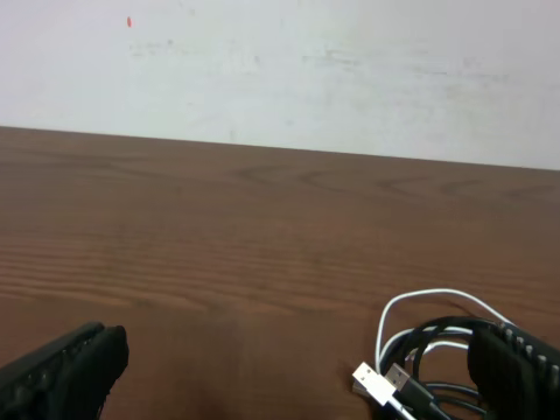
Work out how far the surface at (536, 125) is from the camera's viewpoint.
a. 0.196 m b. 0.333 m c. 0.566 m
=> c
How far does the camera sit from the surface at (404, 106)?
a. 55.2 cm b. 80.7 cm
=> a
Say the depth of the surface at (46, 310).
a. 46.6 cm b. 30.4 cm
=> b
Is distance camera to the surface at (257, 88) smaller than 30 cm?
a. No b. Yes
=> a
